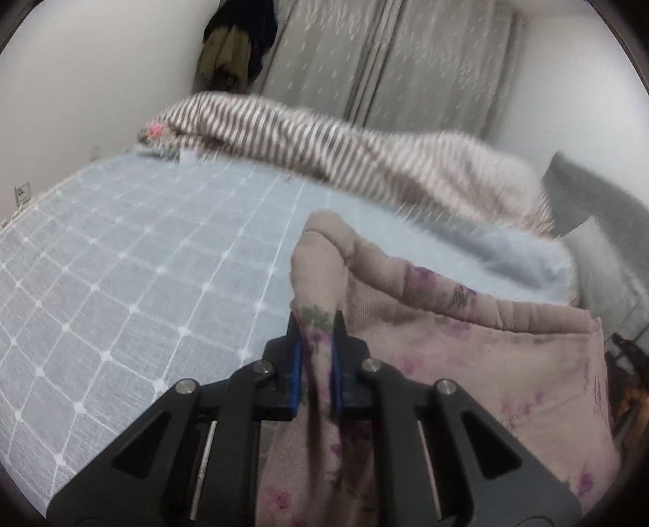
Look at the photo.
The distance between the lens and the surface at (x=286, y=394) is 3 inches.
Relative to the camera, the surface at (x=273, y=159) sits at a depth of 26 inches.
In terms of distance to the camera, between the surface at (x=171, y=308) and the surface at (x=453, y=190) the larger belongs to the surface at (x=453, y=190).
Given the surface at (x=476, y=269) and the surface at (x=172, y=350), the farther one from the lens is the surface at (x=476, y=269).
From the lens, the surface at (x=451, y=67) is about 58 inches away.
